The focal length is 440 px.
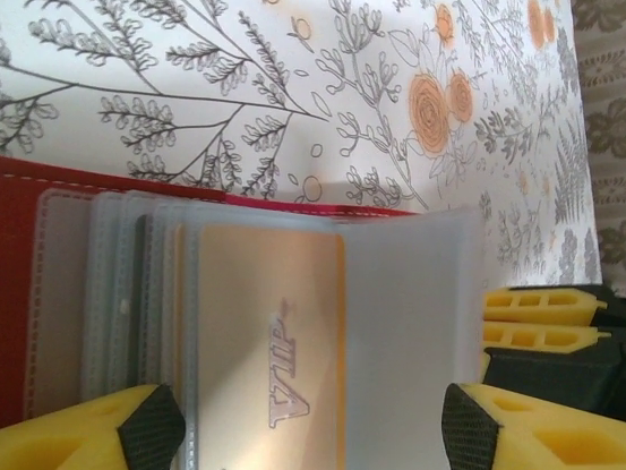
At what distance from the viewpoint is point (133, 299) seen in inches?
3.60

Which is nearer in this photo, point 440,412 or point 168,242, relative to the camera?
point 168,242

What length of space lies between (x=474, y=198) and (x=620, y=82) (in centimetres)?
38.3

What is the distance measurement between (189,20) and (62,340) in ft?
0.285

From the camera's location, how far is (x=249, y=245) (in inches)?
4.01

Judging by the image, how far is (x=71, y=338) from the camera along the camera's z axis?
87 millimetres

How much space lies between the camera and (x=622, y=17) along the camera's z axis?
48.5cm

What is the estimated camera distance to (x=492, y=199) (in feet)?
0.895

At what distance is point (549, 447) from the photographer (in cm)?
7.0

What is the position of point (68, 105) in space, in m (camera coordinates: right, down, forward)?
(-0.053, -0.028, 0.094)

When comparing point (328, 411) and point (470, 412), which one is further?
point (328, 411)

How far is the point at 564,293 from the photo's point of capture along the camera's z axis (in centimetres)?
18.3

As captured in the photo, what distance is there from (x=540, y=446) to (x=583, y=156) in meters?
0.483

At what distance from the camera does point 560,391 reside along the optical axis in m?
0.141

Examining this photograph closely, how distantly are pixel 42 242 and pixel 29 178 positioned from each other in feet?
0.044

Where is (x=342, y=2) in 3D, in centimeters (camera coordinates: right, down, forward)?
(1.1, -8.8, 16.9)

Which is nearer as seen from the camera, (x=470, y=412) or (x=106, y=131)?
(x=470, y=412)
